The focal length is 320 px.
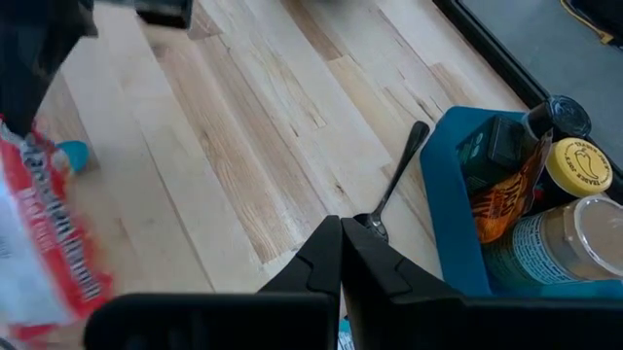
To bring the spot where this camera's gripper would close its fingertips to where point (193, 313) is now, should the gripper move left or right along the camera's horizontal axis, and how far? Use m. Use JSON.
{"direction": "left", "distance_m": 0.023}

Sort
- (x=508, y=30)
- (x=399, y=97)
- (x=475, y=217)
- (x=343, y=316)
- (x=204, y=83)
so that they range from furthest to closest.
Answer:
(x=508, y=30) → (x=399, y=97) → (x=204, y=83) → (x=475, y=217) → (x=343, y=316)

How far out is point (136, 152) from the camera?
11.74 inches

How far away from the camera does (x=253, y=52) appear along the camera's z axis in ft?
1.226

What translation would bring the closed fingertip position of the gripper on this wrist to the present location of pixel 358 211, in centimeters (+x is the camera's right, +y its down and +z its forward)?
(3.7, 1.6, 20.8)

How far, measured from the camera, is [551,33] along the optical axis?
204.4 cm

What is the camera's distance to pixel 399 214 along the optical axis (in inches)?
12.74

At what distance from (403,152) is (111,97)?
31.2 cm

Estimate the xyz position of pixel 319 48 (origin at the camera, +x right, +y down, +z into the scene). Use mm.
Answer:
(11, -162, 396)

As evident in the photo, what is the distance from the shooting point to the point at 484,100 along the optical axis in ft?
1.361

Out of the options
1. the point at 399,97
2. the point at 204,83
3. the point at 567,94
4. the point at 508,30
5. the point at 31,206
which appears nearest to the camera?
the point at 31,206

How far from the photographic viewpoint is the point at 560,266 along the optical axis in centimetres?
23.2

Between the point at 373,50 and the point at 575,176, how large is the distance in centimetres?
26.9

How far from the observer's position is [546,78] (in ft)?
6.055

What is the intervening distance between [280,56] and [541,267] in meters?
0.334

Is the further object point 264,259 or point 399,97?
point 399,97

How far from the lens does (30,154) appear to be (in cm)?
16.3

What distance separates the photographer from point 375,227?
29.5cm

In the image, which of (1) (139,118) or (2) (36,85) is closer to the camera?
(2) (36,85)

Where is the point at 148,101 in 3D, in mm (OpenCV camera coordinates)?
(-166, -77, 322)

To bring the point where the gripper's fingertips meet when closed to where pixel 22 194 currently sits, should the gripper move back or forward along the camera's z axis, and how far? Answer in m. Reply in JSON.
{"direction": "forward", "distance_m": 0.049}

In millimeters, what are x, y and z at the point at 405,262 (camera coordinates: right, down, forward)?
(21, 19, 71)

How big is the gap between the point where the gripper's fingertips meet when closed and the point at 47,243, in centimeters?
15.8

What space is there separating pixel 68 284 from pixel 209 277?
0.111 m

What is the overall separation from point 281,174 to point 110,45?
237mm

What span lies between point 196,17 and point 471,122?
33.6cm

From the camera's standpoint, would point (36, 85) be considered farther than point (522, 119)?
No
